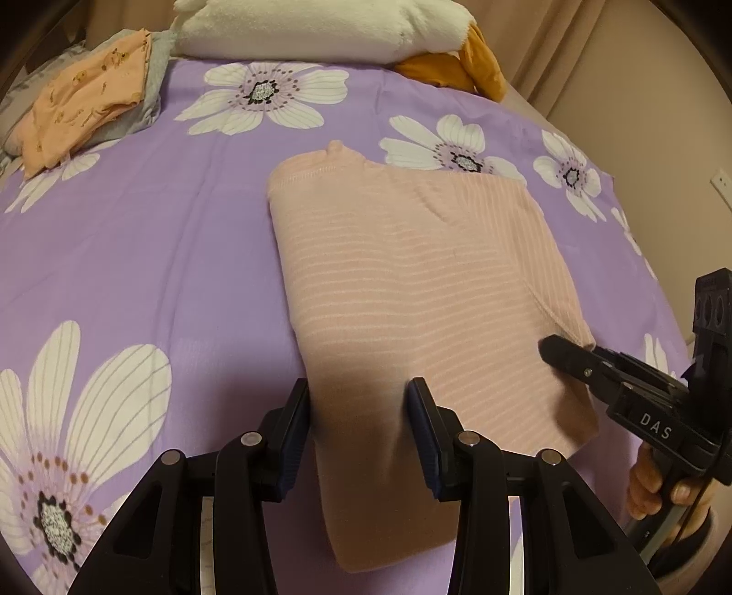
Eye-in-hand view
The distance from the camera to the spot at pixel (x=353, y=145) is 26.8 centimetres.
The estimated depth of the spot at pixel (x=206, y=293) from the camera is 14.5 centimetres.
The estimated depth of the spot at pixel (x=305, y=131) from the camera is 26.8 centimetres.
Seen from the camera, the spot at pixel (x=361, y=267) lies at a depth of 13.5 centimetres.
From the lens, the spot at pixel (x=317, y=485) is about 10.9 centimetres away.
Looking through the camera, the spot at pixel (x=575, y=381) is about 14.0 centimetres away.
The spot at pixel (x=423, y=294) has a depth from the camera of 14.3 centimetres.
